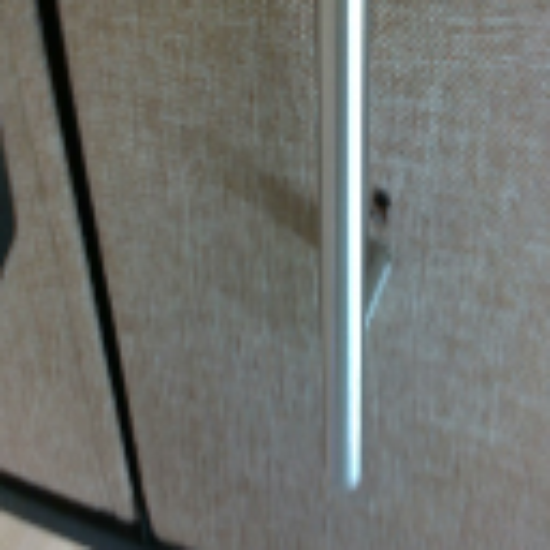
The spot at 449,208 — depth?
Roughly 14cm
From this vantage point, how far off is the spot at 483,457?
Roughly 17cm
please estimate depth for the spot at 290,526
Roughly 21cm
